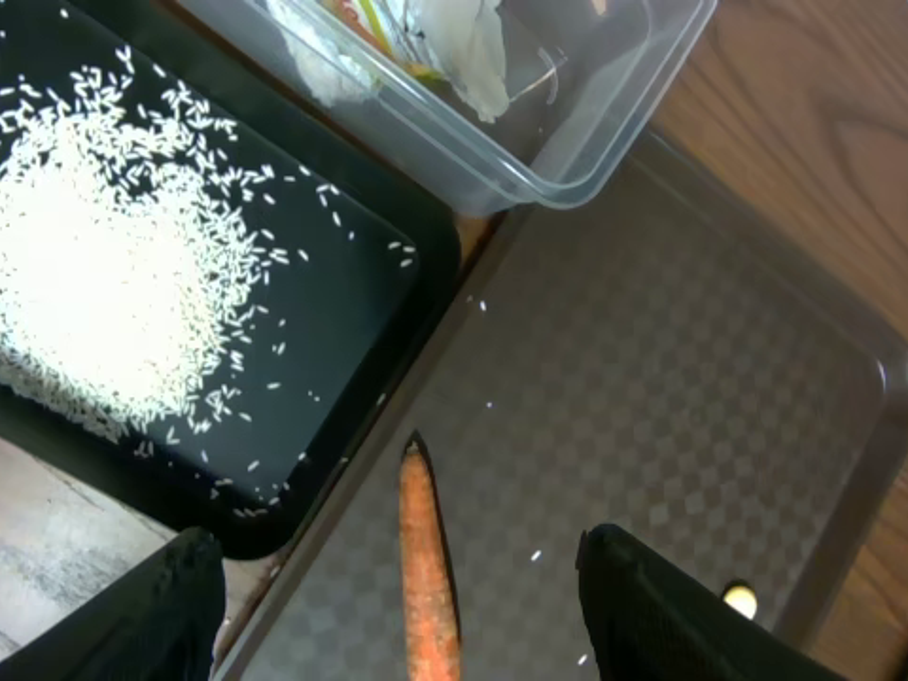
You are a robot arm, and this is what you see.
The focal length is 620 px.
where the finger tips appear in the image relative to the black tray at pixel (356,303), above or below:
below
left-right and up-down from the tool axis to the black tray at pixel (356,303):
0.020 m left and 0.051 m down
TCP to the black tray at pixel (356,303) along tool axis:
0.227 m
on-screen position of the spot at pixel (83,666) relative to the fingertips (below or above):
below
